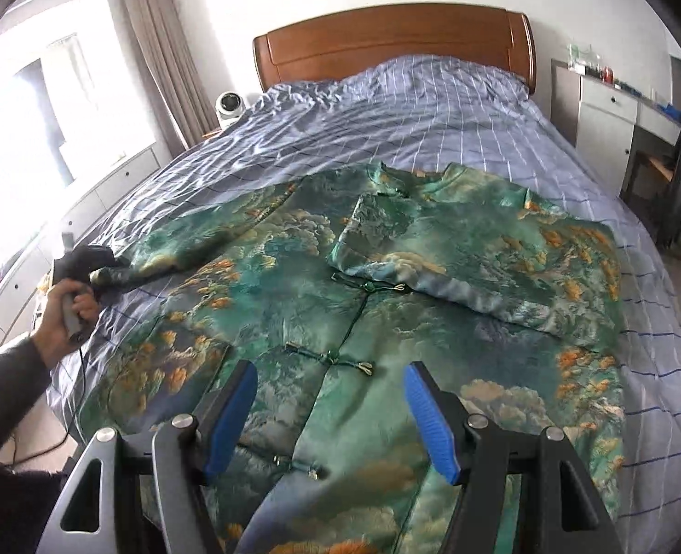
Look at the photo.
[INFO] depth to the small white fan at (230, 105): 1.88 m
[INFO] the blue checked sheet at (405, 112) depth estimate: 0.92 m
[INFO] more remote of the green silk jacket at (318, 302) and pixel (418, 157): Pixel (418, 157)
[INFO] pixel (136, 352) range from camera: 0.27 m
